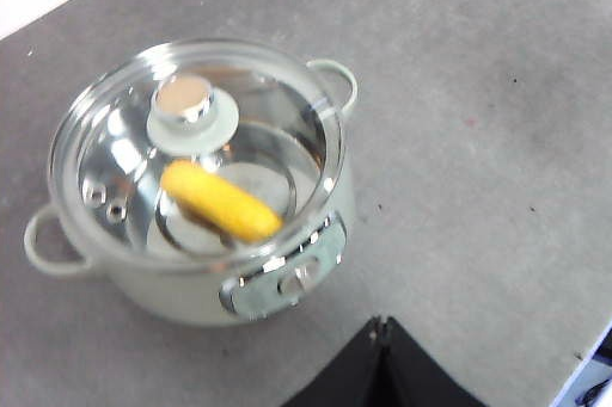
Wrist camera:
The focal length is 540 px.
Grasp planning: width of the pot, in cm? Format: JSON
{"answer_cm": 25.9}
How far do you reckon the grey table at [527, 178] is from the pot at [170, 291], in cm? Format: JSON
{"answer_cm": 39.4}
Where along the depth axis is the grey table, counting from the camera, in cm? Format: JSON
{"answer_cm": 61.4}
